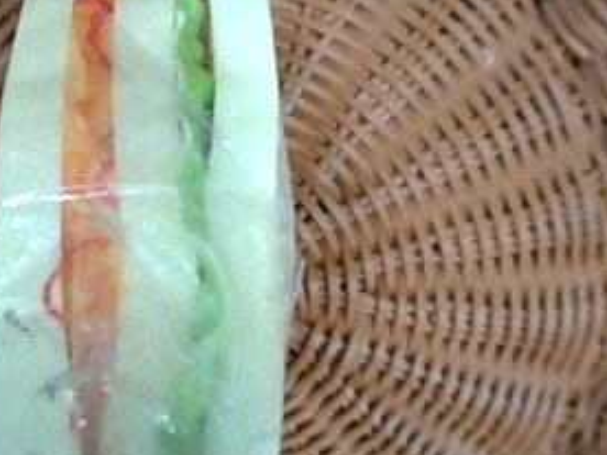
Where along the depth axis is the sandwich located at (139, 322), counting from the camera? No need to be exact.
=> Roughly 5 in.
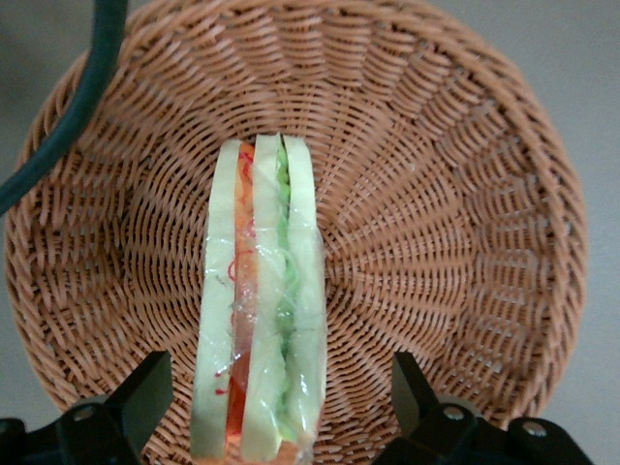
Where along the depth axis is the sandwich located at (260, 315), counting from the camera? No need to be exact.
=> Roughly 6 in.
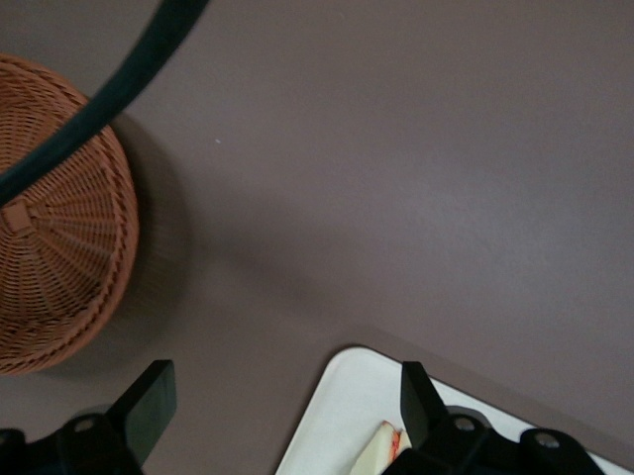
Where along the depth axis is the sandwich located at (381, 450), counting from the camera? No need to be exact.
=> Roughly 15 in.
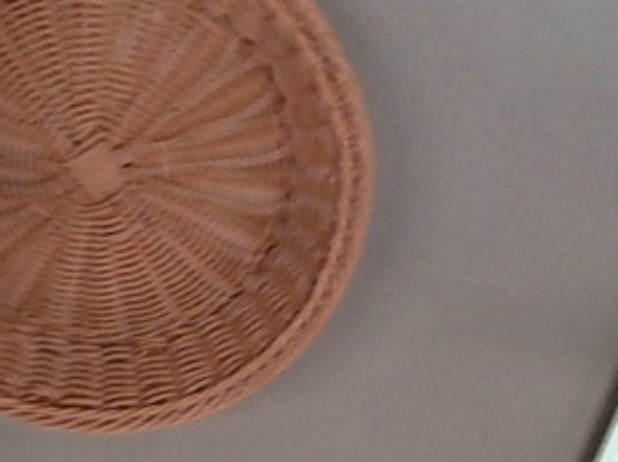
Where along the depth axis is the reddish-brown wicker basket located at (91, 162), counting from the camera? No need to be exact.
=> Roughly 20 in.
